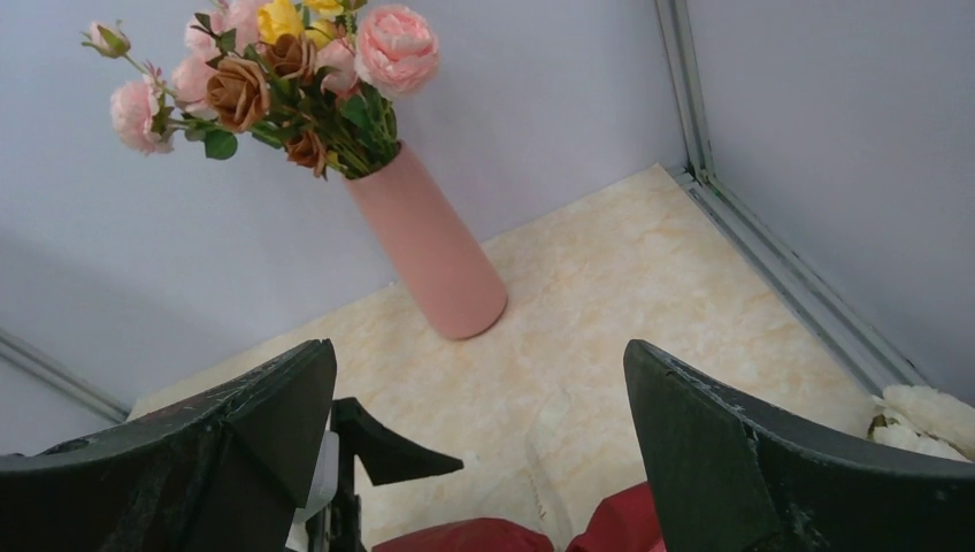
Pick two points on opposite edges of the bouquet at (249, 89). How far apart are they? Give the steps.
Actual size: about 28.9 cm
Endpoints: (116, 89), (419, 89)
Apparent size = 419 - 116 = 303 px
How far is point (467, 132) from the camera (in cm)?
74.4
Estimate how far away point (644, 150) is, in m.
0.798
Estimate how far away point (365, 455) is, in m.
0.379
